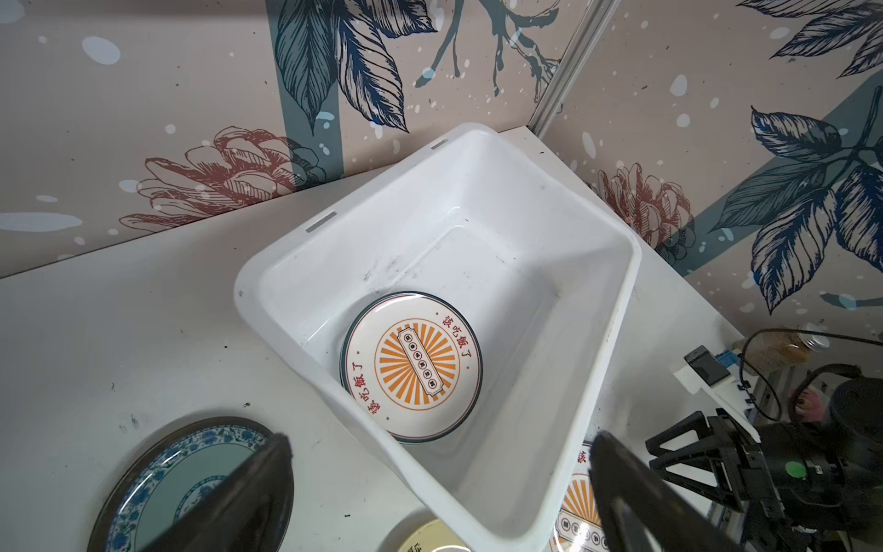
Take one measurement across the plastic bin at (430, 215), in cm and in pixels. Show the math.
Real span ≈ 31.8 cm
Edges: (351, 193), (587, 426)
Span in pixels = √((587 - 351)² + (426 - 193)²) = 332 px
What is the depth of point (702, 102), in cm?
58.2
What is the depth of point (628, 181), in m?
0.742
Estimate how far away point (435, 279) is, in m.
0.491
